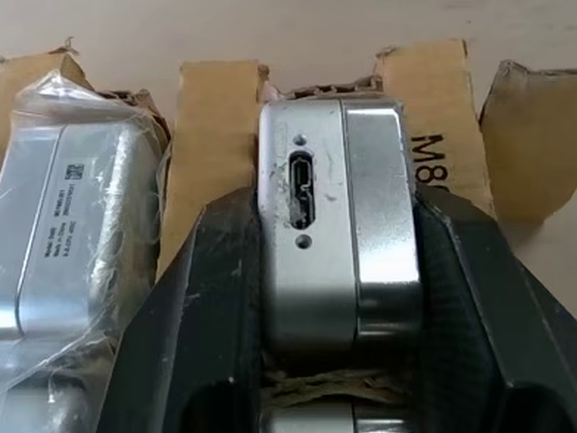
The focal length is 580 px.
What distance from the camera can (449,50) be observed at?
4.51 inches

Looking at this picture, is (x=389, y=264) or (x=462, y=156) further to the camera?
(x=462, y=156)

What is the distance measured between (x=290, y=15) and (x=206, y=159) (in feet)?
0.256

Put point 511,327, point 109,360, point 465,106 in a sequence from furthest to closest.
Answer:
point 465,106 > point 109,360 > point 511,327

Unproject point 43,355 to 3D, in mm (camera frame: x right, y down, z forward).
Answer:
(-36, 21, 86)

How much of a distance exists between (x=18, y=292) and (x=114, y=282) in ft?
0.049

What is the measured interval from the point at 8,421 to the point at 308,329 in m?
0.045

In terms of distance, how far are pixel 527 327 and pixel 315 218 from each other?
0.030 m

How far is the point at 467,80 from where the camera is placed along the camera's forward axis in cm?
11.2

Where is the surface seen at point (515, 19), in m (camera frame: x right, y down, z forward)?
(0.066, -0.057, 0.165)

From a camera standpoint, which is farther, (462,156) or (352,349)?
(462,156)

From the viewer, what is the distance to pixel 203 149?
11.3 centimetres

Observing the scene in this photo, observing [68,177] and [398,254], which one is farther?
[68,177]

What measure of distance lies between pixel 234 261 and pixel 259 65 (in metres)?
0.059

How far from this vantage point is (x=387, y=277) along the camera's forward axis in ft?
0.249

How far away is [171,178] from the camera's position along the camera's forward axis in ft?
0.366

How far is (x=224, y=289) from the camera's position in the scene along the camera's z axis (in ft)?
0.229

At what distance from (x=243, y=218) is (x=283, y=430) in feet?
0.092

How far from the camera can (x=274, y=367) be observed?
0.078 meters

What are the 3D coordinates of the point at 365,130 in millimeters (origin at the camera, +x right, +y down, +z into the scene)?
(12, -13, 88)

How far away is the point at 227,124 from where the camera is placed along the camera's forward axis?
0.115 m

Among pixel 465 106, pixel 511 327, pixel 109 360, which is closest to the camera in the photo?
pixel 511 327

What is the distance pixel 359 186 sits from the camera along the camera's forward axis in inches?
3.24
